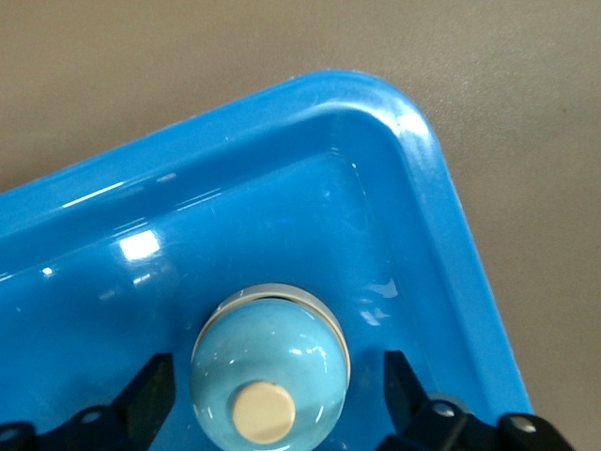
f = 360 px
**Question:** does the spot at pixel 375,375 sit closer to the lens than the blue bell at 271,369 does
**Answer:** nope

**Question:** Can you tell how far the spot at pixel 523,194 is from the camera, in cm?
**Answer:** 15.7cm

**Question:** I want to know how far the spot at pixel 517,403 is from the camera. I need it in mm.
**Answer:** 131mm

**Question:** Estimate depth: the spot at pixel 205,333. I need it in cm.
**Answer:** 13.9cm

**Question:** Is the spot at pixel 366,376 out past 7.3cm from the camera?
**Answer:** yep

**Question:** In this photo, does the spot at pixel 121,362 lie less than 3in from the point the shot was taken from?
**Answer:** nope

